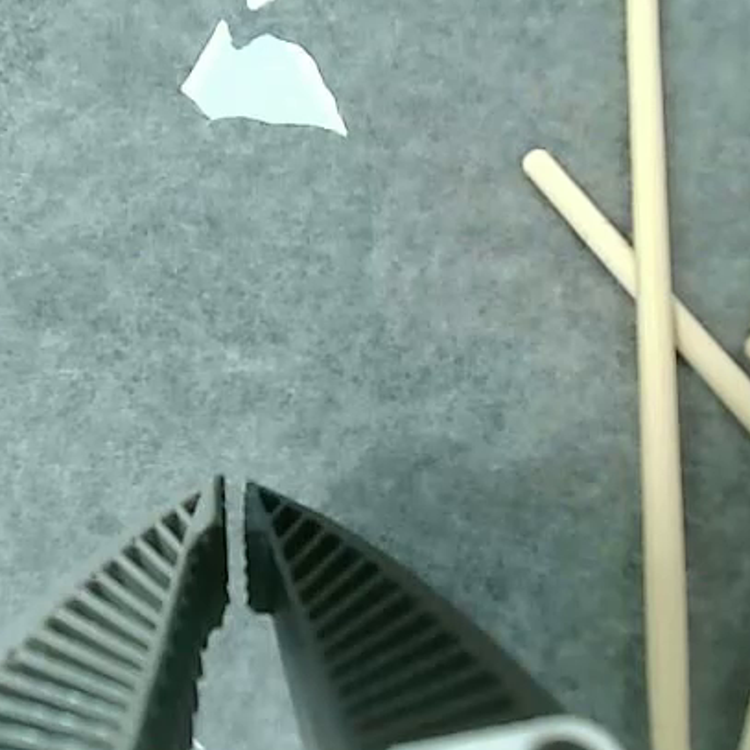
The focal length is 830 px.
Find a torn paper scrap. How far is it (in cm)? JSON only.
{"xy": [268, 80], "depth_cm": 16.1}
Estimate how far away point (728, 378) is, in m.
0.134
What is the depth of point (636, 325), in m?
0.140
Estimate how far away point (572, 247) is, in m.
0.145
